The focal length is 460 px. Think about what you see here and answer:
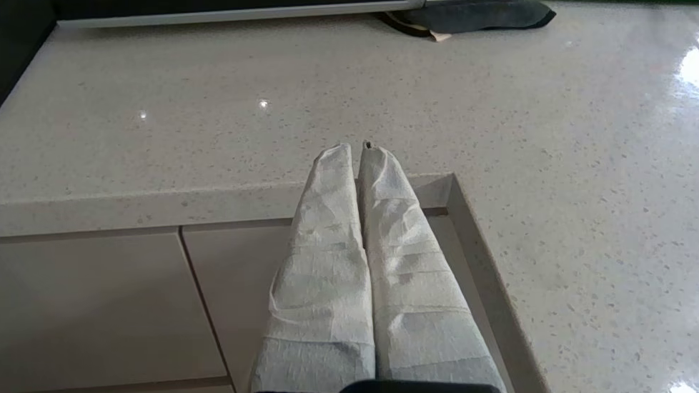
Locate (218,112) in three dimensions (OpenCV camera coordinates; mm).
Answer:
(-117, -74, 398)

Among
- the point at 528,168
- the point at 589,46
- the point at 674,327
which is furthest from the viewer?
the point at 589,46

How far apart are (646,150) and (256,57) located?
35.7 centimetres

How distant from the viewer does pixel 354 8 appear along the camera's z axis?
0.48 m

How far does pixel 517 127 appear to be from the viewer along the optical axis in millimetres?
399

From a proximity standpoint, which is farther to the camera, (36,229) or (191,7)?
(191,7)

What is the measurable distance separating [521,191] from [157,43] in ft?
1.29

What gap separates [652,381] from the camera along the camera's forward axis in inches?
10.24

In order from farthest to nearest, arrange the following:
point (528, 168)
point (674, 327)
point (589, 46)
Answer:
1. point (589, 46)
2. point (528, 168)
3. point (674, 327)

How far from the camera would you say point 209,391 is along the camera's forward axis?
0.59 m

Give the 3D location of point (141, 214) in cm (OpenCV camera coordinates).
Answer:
(-15.7, 1.4, 33.4)

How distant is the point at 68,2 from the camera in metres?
0.42

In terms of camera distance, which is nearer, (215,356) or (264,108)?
(264,108)

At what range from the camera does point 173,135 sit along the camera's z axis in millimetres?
374

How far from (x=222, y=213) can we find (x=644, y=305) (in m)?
0.28

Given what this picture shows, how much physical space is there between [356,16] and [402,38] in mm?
72

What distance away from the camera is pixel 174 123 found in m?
0.39

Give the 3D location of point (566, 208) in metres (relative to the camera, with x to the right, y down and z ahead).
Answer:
(0.154, 0.008, 0.342)

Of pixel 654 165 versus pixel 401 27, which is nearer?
pixel 654 165

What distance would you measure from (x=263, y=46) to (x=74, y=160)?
22.5cm

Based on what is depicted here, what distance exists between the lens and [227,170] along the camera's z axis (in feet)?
1.13

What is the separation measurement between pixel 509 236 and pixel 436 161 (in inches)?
3.11

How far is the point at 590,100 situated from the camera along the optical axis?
43.3 cm
